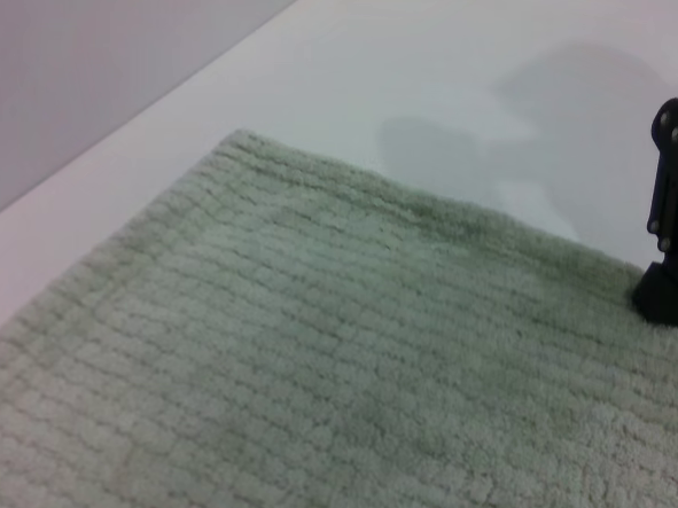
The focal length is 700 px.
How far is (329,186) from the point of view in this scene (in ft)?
1.089

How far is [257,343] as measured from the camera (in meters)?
0.270

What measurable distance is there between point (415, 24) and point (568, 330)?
0.266m

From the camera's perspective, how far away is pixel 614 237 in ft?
1.023

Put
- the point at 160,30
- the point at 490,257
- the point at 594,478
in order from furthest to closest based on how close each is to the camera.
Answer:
the point at 160,30, the point at 490,257, the point at 594,478

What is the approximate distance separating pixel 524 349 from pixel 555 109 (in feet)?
0.571

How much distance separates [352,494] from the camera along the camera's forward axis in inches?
8.88

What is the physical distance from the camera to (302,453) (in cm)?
23.6

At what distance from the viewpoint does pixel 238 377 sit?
0.848 ft

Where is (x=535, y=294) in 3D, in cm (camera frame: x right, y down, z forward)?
(7.9, 1.6, 28.2)

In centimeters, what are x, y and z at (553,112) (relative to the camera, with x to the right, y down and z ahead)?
(11.7, -7.7, 38.3)

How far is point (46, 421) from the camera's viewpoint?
247 millimetres

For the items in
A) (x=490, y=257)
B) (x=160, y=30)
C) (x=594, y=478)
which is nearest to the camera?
(x=594, y=478)

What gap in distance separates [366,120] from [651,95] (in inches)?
6.27

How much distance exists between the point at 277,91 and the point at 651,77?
0.216 metres

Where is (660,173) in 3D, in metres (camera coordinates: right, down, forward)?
(0.125, -0.031, 0.275)

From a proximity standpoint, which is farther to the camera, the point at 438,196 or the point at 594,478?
the point at 438,196

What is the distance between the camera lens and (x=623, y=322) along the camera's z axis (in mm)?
271

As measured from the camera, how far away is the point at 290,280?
0.292 metres

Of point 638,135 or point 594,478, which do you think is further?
point 638,135

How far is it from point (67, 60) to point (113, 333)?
146 mm

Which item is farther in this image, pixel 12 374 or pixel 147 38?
pixel 147 38

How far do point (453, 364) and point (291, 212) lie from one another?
0.354 ft
